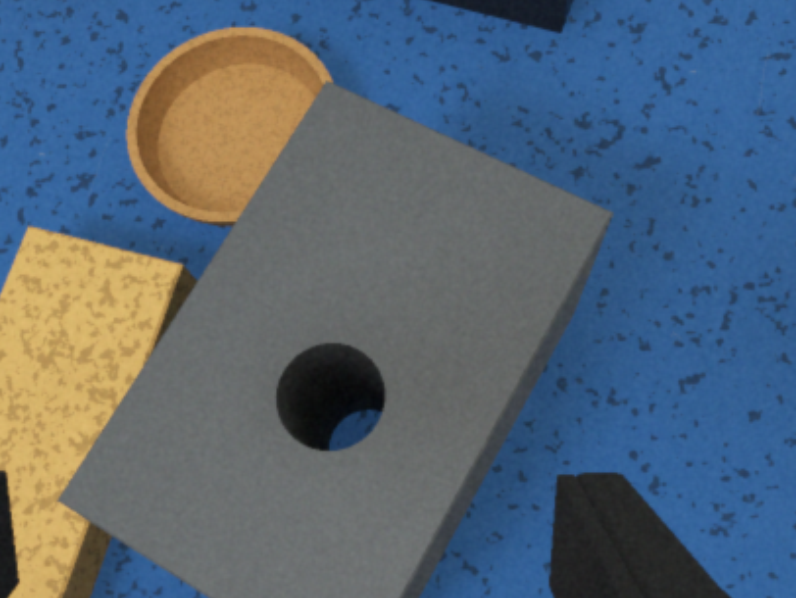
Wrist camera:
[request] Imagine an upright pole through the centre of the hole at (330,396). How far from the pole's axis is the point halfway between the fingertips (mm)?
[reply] 28 mm.
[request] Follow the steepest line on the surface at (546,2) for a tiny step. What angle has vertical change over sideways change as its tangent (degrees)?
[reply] 90°.
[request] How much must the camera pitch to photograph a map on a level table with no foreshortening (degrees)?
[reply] 19°.
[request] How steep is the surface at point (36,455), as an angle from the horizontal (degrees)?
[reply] 0°.
